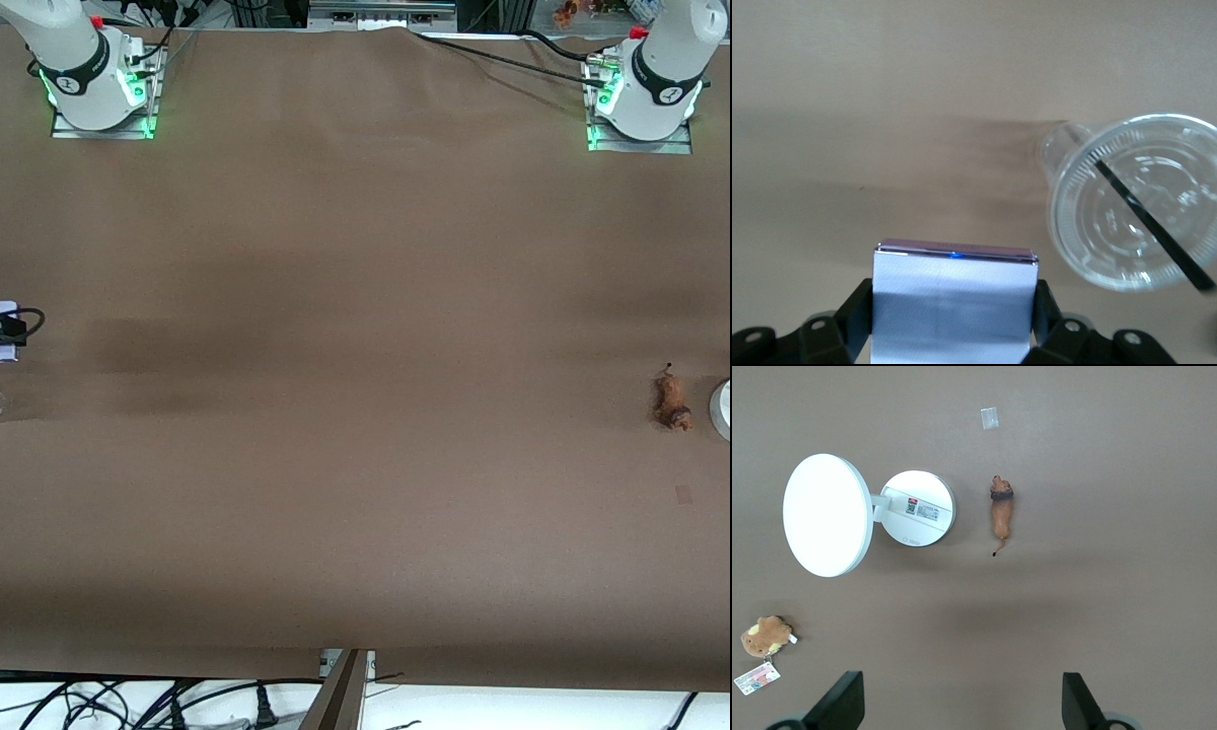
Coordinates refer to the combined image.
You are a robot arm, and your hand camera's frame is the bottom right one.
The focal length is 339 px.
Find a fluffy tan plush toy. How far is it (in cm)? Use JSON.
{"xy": [764, 635], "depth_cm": 58.3}
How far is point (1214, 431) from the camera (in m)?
0.501
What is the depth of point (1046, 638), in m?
0.579
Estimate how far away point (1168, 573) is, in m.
0.545
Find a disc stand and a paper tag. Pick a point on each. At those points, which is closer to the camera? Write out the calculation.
Disc stand: pixel (918, 507), depth ≈ 52.5 cm
Paper tag: pixel (757, 677), depth ≈ 62.6 cm
Compare the depths: 52.5 < 62.6
Closer to the camera: disc stand
